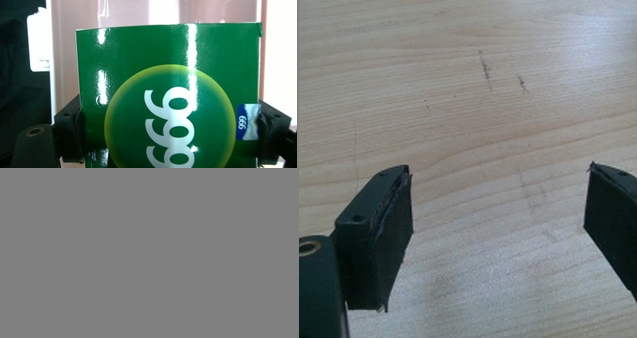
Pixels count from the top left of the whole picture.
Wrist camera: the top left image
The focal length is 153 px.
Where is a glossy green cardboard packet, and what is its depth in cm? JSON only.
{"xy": [168, 87], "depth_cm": 6.5}
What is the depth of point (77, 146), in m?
0.07
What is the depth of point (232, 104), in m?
0.07
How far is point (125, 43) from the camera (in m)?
0.07
